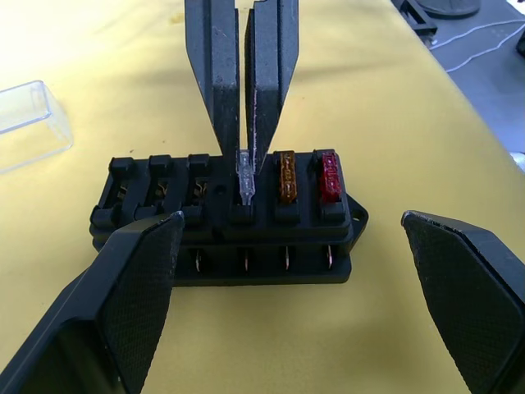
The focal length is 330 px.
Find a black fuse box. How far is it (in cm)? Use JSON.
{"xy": [268, 241], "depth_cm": 10.6}
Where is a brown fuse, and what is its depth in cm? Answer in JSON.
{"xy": [287, 180], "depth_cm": 10.9}
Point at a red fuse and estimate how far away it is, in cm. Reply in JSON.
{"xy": [330, 184], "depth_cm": 10.8}
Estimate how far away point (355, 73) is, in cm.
20.0
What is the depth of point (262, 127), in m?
0.099
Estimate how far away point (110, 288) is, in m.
0.060
